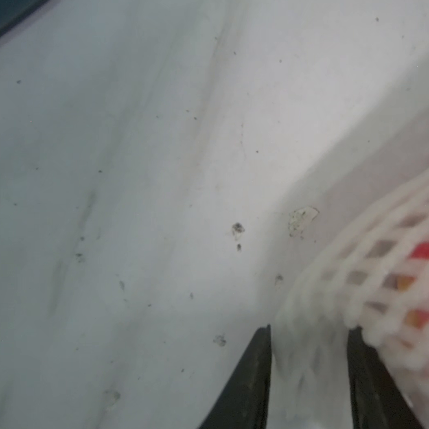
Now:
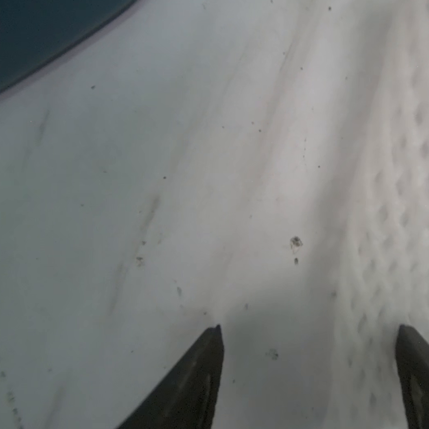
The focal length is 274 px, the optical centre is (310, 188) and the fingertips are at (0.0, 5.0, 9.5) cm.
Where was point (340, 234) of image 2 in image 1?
[281, 218]
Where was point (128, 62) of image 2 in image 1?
[54, 55]
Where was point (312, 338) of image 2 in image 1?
[259, 322]
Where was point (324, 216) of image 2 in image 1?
[265, 201]
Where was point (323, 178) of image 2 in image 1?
[262, 162]
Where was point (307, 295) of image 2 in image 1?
[252, 280]
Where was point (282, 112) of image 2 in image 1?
[217, 98]
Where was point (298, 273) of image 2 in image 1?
[242, 259]
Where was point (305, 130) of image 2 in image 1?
[241, 116]
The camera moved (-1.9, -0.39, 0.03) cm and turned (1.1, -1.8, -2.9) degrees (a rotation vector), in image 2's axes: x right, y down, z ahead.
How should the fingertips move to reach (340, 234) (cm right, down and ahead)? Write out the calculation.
Same point in image 1: (281, 218)
Lens distortion: small
Corrected for the turn = (281, 218) rotated by (-1.1, 1.8, 2.9) degrees = (288, 222)
Disparity in x = 288 − 340 = -52 px
Pixels from centre = 288 − 310 = -22 px
Depth = (focal length × move right − pixels from centre × move ahead) ÷ disparity = (274 × (-1.9) − (-22) × 0.03) ÷ (-52) = (-520.6 − (-0.66)) ÷ (-52) = -519.94 ÷ (-52) = 10.0 cm
Right of the camera = (x − centre x) × depth ÷ focal length = (340 − 310) × 10.0 ÷ 274 = 1.1 cm
Down from the camera = (y − centre y) × depth ÷ focal length = (234 − 188) × 10.0 ÷ 274 = 1.7 cm
Offset = (right, down, depth) − fingertips = (1.1, 1.7, 10.0) − (0.0, 5.0, 9.5) = (1.1, -3.3, 0.5) cm
Between the fingers? no
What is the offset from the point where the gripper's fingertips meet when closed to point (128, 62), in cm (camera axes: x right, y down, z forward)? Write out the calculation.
Same point in image 1: (54, 55)
Lens distortion: small
Corrected for the turn = (54, 55) rotated by (-1.1, 1.8, 2.9) degrees = (78, 53)
Disparity in x = 78 − 128 = -50 px
Pixels from centre = 78 − 310 = -232 px
Depth = (focal length × move right − pixels from centre × move ahead) ÷ disparity = (274 × (-1.9) − (-232) × 0.03) ÷ (-50) = (-520.6 − (-6.96)) ÷ (-50) = -513.64 ÷ (-50) = 10.3 cm
Right of the camera ≈ -6.8 cm
Down from the camera ≈ -4.4 cm
Offset = (right, down, depth) − fingertips = (-6.8, -4.4, 10.3) − (0.0, 5.0, 9.5) = (-6.8, -9.4, 0.8) cm
Between the fingers? no
